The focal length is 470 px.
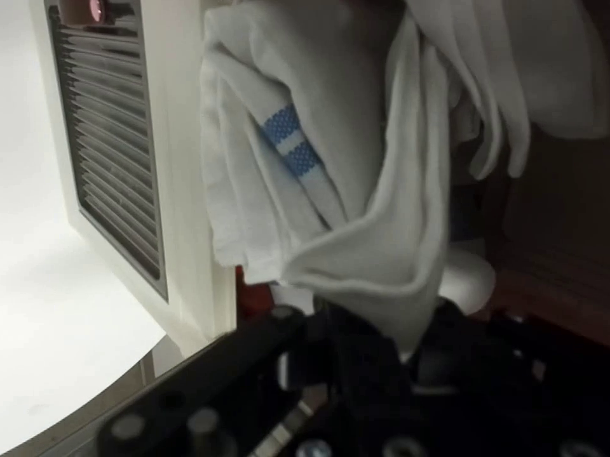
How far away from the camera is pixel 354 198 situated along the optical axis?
13.6 cm

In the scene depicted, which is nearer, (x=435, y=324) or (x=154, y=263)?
(x=435, y=324)

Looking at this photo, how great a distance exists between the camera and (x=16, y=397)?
53.6 centimetres

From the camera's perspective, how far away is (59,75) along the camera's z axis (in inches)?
15.83

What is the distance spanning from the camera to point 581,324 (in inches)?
14.54

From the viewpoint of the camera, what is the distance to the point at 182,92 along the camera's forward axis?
22.7 cm

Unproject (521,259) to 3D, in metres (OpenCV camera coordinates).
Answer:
(0.185, 0.027, 0.410)

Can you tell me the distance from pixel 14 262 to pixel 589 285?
0.542 m

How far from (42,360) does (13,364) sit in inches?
1.25

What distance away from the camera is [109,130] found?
0.352m

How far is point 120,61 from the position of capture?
1.002ft

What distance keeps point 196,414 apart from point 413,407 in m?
0.039

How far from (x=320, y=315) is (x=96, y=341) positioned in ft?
1.774

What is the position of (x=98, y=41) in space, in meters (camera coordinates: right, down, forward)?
(-0.148, -0.135, 0.328)

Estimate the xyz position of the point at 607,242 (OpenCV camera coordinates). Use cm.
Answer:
(22.3, 1.1, 36.0)

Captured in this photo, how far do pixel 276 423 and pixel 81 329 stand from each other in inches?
20.82

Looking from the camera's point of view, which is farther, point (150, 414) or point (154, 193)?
point (154, 193)

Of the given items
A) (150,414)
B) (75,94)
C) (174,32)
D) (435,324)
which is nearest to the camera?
(150,414)

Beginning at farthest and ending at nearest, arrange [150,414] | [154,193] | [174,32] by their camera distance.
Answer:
[154,193]
[174,32]
[150,414]

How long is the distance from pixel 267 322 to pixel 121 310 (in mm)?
534

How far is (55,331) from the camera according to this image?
54.1 cm

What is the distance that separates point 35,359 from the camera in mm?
536

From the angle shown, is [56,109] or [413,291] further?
[56,109]
